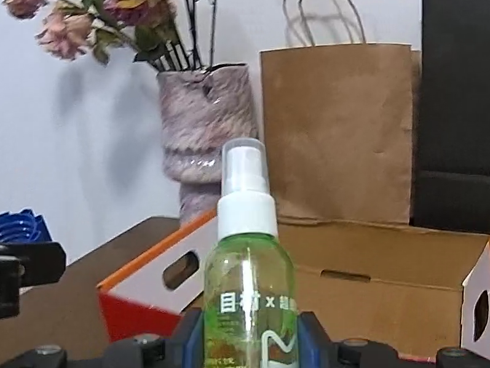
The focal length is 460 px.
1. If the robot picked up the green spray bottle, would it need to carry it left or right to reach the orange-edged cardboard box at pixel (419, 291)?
right
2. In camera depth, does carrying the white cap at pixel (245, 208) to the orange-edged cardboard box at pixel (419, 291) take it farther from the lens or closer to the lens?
farther
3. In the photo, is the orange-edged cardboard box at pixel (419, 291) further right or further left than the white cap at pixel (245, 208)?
right
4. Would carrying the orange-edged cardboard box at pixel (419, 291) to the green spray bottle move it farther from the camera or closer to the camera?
closer
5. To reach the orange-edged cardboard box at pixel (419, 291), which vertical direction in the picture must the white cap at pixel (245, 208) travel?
down
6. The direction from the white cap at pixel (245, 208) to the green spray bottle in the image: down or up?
down
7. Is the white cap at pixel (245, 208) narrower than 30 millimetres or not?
yes
